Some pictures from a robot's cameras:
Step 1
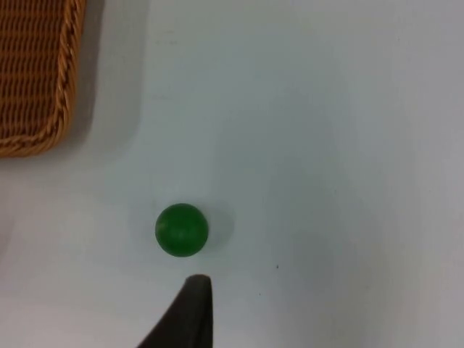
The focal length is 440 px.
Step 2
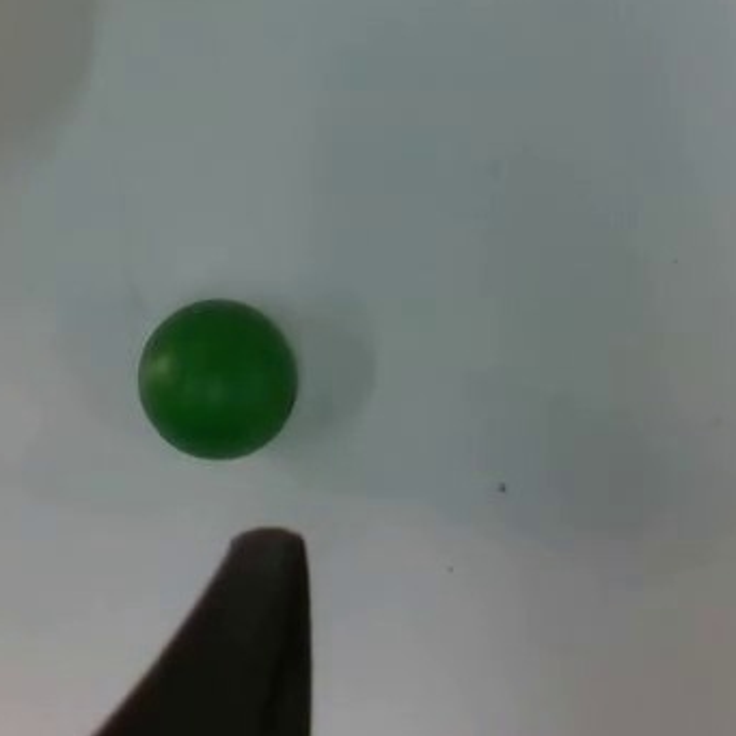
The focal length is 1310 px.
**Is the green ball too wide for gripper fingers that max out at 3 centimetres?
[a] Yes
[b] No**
a

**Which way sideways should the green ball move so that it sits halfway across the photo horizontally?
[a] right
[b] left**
a

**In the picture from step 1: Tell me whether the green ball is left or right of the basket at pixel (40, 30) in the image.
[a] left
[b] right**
b

